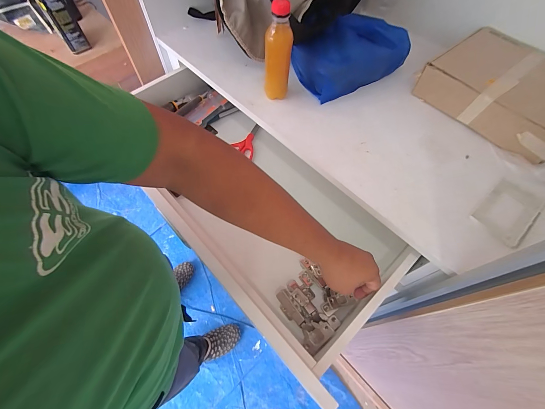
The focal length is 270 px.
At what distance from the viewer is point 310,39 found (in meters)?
0.522

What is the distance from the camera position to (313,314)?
1.551 feet

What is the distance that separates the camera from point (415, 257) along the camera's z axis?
46.0 cm

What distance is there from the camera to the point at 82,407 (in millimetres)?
194

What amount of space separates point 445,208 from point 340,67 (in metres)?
0.321

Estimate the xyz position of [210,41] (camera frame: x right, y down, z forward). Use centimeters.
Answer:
(-15.8, -41.6, 66.8)

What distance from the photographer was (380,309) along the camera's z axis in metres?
0.566

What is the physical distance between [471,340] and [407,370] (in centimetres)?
31.8

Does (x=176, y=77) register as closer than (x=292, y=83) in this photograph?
No

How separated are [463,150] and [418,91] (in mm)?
155

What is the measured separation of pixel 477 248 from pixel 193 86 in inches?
28.08

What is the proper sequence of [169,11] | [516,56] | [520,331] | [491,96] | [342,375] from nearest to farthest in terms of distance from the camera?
[520,331] → [491,96] → [516,56] → [169,11] → [342,375]

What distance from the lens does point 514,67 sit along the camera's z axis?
505 millimetres

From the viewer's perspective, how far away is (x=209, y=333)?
45.62 inches

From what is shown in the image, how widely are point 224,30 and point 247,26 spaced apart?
0.182m

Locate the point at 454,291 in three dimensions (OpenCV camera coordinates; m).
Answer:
(0.243, 0.116, 0.361)

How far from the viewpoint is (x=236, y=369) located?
3.717 feet

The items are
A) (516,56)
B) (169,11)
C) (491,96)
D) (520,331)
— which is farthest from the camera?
(169,11)

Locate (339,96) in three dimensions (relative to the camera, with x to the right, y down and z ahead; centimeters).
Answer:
(14.2, -23.0, 56.5)

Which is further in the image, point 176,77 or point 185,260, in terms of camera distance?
point 185,260

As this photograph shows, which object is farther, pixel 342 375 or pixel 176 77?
pixel 342 375

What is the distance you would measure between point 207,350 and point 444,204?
1047 millimetres

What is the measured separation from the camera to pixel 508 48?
53.6cm
